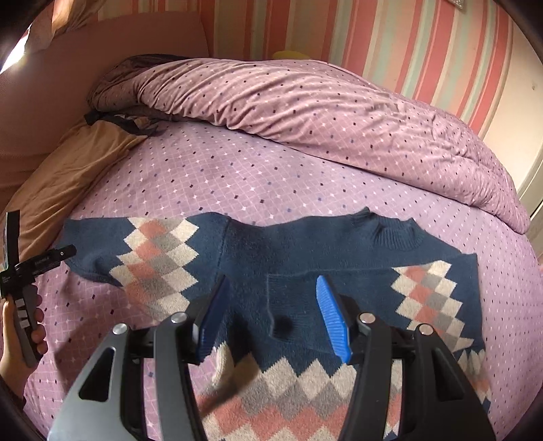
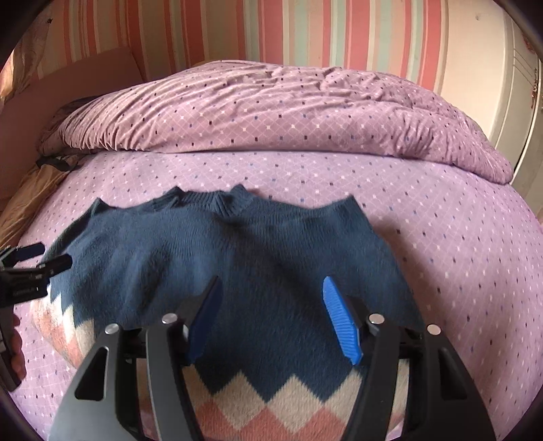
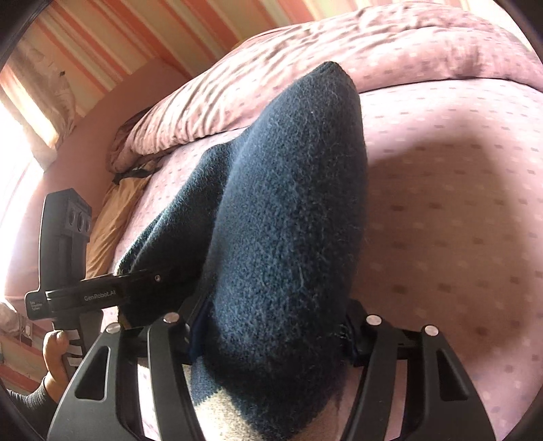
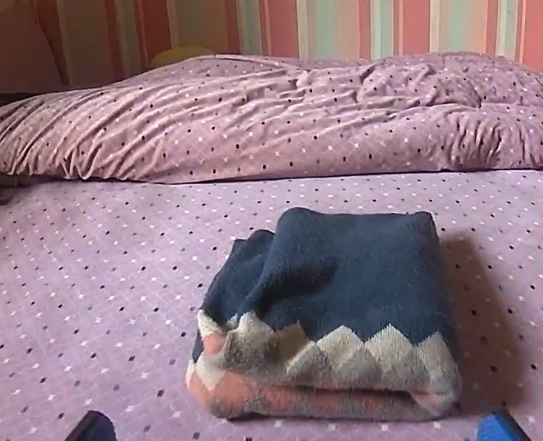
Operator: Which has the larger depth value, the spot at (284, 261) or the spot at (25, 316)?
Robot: spot at (25, 316)
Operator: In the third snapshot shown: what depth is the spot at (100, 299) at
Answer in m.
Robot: 0.101
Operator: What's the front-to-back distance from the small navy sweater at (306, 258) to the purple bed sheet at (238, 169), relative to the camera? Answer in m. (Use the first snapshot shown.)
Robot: 0.133
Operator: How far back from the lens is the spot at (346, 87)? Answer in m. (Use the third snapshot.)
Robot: 0.152
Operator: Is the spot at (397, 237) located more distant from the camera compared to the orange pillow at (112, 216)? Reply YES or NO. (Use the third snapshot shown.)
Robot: NO.
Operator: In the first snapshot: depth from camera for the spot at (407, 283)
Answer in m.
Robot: 0.292
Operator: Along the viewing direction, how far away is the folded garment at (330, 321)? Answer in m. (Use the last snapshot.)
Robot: 0.420
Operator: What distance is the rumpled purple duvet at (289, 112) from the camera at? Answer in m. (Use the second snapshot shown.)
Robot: 0.413
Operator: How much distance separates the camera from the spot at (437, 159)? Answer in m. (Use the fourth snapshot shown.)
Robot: 0.895
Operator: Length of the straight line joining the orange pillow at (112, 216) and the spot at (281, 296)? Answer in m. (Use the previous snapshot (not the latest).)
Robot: 0.910
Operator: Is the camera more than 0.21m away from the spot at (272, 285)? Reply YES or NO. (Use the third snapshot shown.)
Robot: NO.
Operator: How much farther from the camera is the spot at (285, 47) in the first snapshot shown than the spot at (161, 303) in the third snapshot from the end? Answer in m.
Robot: 0.816
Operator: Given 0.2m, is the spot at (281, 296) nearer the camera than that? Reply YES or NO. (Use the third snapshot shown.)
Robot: YES.
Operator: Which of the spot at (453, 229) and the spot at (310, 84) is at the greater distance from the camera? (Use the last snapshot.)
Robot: spot at (310, 84)
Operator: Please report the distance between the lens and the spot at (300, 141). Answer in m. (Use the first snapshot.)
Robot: 0.498
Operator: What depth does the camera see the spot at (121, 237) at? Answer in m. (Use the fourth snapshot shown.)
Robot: 0.766
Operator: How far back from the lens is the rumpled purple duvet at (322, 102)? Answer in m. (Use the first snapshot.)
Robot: 0.463
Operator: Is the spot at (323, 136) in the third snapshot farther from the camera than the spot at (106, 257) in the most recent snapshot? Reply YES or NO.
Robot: NO.
